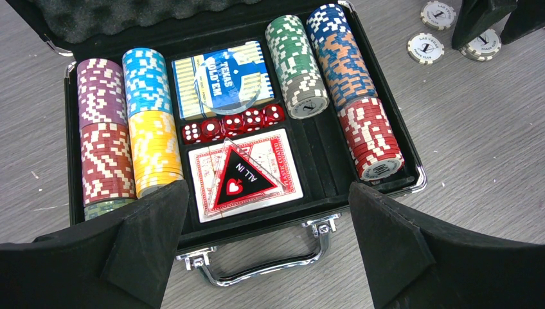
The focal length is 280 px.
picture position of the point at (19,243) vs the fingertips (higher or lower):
Lower
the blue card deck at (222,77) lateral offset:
4.4 centimetres left
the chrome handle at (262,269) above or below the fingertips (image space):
Below
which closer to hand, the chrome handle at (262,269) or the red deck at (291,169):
The red deck
